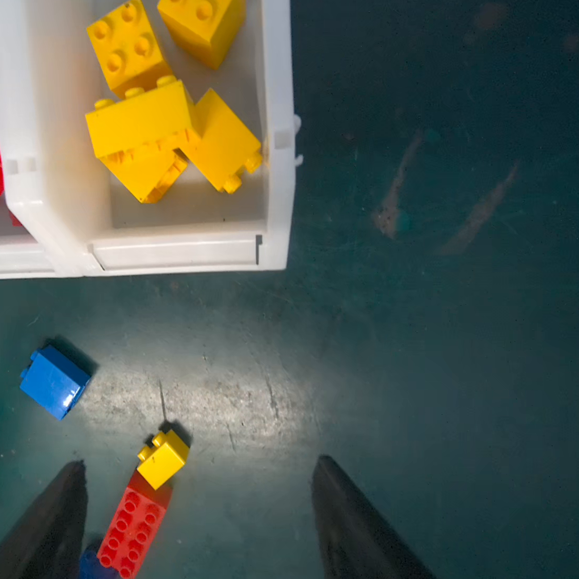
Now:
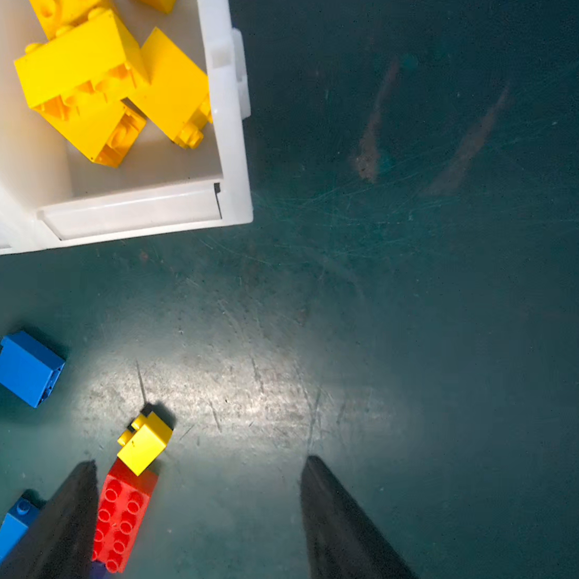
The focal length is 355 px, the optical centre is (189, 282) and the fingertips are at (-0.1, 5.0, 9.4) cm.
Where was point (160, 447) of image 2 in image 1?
[180, 464]
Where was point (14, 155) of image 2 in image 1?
[73, 194]
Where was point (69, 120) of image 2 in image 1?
[123, 163]
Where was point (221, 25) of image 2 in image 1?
[286, 113]
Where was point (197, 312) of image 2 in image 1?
[221, 341]
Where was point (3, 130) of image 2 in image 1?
[66, 172]
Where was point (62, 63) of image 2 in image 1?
[131, 123]
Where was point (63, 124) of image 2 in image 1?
[118, 166]
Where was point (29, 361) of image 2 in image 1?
[57, 375]
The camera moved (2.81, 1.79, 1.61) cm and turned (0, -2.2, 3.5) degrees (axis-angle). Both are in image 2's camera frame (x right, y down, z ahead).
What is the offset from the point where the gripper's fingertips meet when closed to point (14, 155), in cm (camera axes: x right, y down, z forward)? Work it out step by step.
In image 1: (73, 194)
Lens distortion: small
Corrected for the turn = (73, 194) rotated by (0, 2.2, -3.5) degrees = (83, 202)
Disparity in x = 83 − 14 = 69 px
Pixels from centre = 83 − 189 = -106 px
Depth = (focal length × move right − pixels from centre × move ahead) ÷ disparity = (355 × 2.81 − (-106) × 1.61) ÷ 69 = (997.55 − (-170.66)) ÷ 69 = 1168.21 ÷ 69 = 16.9 cm
Right of the camera ≈ -8.4 cm
Down from the camera ≈ -5.7 cm
From the fingertips = (right, down, depth) − fingertips = (-8.4, -5.7, 16.9) − (-0.1, 5.0, 9.4) = (-8.3, -10.7, 7.5) cm
Between the fingers? no
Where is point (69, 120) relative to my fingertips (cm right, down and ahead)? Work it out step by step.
In image 1: (123, 163)
Lens distortion: small
Corrected for the turn = (123, 163) rotated by (0, 2.2, -3.5) degrees = (130, 168)
Disparity in x = 130 − 69 = 61 px
Pixels from centre = 130 − 189 = -59 px
Depth = (focal length × move right − pixels from centre × move ahead) ÷ disparity = (355 × 2.81 − (-59) × 1.61) ÷ 61 = (997.55 − (-94.99)) ÷ 61 = 1092.54 ÷ 61 = 17.9 cm
Right of the camera ≈ -6.0 cm
Down from the camera ≈ -7.6 cm
From the fingertips = (right, down, depth) − fingertips = (-6.0, -7.6, 17.9) − (-0.1, 5.0, 9.4) = (-5.9, -12.6, 8.5) cm
Between the fingers? no
